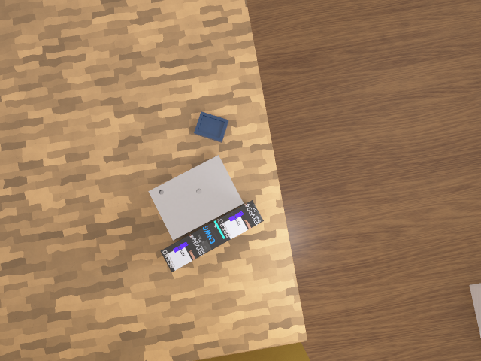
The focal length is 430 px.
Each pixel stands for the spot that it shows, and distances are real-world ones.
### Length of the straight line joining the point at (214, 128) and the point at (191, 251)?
37 centimeters

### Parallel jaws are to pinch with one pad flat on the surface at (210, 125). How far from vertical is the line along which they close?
0°

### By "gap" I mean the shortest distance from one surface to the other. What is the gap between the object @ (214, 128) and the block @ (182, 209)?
4 centimeters

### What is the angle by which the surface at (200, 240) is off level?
0°

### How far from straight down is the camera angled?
6°

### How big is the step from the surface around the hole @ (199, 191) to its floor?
1 centimeter

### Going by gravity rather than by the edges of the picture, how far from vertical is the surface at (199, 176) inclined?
90°

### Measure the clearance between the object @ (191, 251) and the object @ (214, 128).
18 centimeters

